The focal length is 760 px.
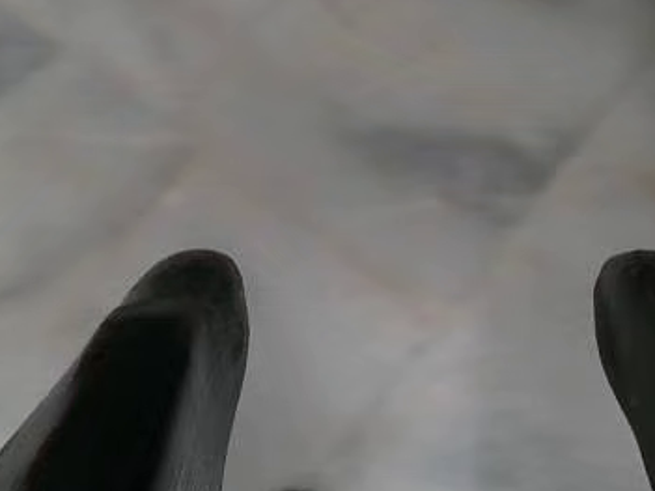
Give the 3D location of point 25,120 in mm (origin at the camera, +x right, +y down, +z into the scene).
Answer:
(-301, -124, 744)

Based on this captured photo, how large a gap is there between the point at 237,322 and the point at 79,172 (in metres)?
0.677

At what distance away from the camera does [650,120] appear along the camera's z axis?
2.435 ft

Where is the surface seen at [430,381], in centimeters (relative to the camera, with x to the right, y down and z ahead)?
(8.6, 11.5, 63.8)

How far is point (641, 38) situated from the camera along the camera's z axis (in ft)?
2.505

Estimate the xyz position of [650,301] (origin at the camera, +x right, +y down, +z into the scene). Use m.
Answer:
(0.037, 0.006, 0.087)

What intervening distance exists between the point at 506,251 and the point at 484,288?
4.3cm

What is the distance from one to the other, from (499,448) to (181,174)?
37.9cm

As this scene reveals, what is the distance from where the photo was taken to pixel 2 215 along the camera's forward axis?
71.7 cm

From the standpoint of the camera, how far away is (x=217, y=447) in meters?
0.083

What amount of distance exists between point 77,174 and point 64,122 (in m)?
0.059

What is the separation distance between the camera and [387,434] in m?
0.626

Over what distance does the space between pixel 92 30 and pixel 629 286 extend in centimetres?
75.8

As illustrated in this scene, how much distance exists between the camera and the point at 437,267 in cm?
67.1

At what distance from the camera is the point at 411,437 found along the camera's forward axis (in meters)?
0.624

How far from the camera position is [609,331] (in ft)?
0.331

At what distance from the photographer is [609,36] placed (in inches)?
30.00
